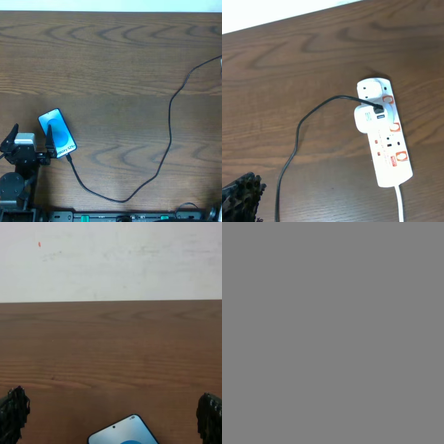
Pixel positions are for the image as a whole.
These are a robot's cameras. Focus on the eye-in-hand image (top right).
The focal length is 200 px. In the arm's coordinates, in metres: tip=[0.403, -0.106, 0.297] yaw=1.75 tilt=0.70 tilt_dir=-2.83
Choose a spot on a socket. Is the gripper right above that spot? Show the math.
Socket: pixel (388, 148)
Going straight down, the gripper lands at: (370, 169)
Error right in the picture ~ 0.035 m
Error up in the picture ~ 0.037 m
Picture right, in the arm's axes = (cos(yaw), sin(yaw)) = (cos(1.75), sin(1.75)) = (-0.178, 0.984)
Picture up, in the arm's axes = (-sin(yaw), cos(yaw)) = (-0.984, -0.178)
Move = error right * picture right + error up * picture up = 0.035 * (-0.178, 0.984) + 0.037 * (-0.984, -0.178) = (-0.043, 0.028) m
Target = tip + move = (0.403, -0.106) + (-0.043, 0.028) = (0.360, -0.078) m
Distance to move = sqrt((-0.043)**2 + 0.028**2) = 0.051 m
Lined up (within 0.02 m)? 0.051 >= 0.02, so no
